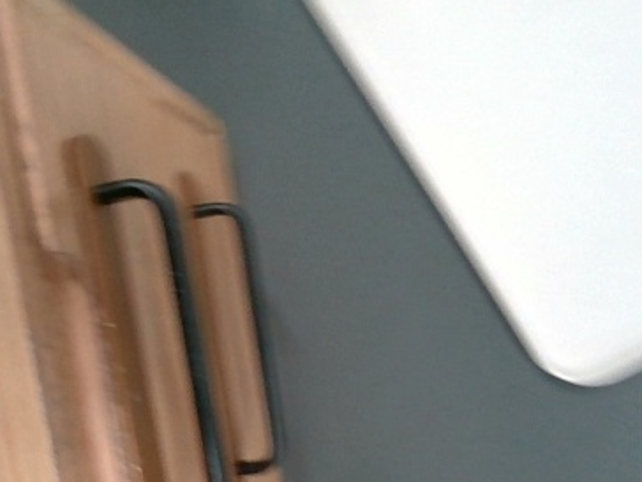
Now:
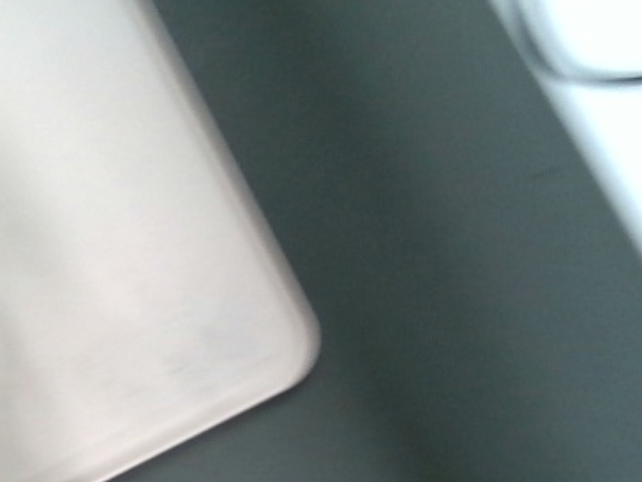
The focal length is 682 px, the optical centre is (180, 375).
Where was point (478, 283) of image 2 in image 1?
out of view
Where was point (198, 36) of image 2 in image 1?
out of view
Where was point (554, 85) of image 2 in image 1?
out of view
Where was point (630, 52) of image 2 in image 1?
out of view
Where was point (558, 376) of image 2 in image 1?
out of view
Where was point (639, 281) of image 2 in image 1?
out of view
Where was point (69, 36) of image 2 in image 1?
out of view
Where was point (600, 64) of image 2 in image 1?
out of view
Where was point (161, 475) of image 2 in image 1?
out of view
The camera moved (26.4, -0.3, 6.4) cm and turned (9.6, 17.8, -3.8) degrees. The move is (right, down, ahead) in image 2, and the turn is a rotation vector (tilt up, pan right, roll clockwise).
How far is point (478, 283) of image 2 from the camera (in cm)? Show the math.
In image 1: out of view, so can't triangulate
Depth by eye ≈ 44.6 cm
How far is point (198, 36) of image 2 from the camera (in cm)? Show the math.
In image 1: out of view, so can't triangulate
Depth by eye ≈ 45.9 cm
